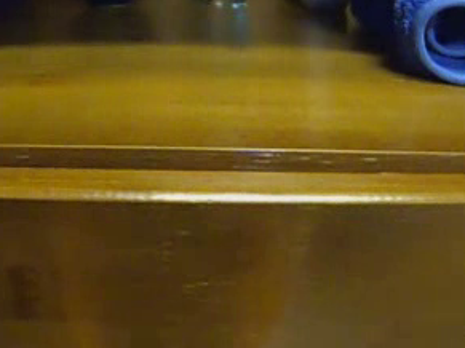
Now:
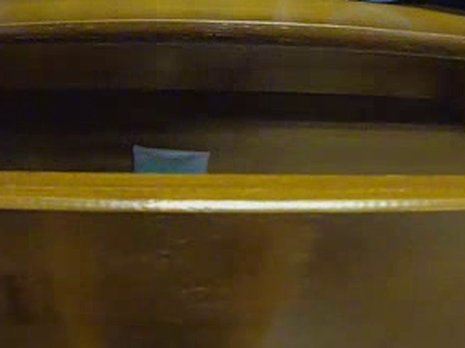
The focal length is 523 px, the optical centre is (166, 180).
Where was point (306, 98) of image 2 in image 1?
hidden
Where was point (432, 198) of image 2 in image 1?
on the gripper
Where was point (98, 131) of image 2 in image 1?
hidden
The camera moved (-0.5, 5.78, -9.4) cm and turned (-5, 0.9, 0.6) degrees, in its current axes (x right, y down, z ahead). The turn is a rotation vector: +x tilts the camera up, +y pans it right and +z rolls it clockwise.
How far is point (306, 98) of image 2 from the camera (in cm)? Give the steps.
Same point in image 1: hidden, so can't triangulate
Depth: about 38.7 cm
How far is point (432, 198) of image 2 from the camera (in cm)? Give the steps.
Same point in image 1: it moves with the camera, so can't triangulate
Depth: about 11.5 cm
